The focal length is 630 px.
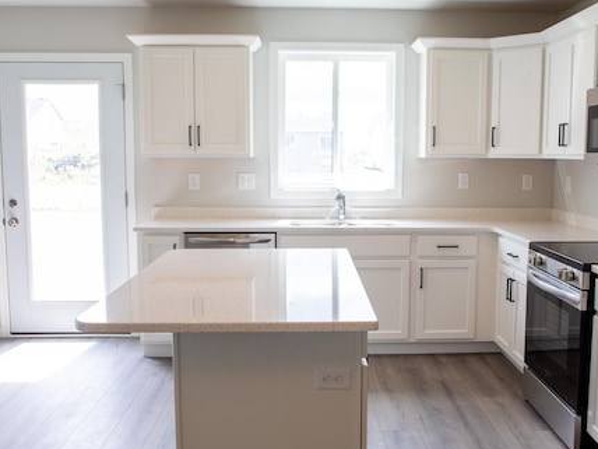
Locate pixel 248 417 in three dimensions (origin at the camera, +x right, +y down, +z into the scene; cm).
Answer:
(-16, 63, 207)

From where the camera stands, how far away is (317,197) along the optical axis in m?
4.73

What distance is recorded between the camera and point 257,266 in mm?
2694

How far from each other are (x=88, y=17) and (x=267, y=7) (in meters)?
1.27

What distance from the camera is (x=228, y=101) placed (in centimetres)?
438

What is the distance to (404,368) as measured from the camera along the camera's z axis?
4034mm

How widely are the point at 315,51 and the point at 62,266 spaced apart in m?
2.45

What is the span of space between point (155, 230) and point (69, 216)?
1.00m

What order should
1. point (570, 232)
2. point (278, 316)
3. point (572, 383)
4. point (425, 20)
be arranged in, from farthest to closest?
point (425, 20)
point (570, 232)
point (572, 383)
point (278, 316)

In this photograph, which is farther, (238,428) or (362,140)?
(362,140)

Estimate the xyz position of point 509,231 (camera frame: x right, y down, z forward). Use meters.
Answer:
(1.31, 0.04, 3.86)

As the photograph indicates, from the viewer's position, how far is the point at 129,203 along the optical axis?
480 cm

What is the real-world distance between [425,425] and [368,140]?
2342mm

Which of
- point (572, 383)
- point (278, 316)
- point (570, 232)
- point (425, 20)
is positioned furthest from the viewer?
point (425, 20)

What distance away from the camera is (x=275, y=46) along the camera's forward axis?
464 centimetres

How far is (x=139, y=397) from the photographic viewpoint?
3609 millimetres

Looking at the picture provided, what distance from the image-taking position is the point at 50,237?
4.87m

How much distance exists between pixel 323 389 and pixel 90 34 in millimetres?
3627

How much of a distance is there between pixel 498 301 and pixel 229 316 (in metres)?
2.72

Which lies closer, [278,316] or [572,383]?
[278,316]

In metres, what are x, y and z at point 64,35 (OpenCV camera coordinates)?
(-1.66, -1.34, 4.74)

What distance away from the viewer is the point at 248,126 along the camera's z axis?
4.40 m

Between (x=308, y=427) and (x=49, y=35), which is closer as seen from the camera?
(x=308, y=427)
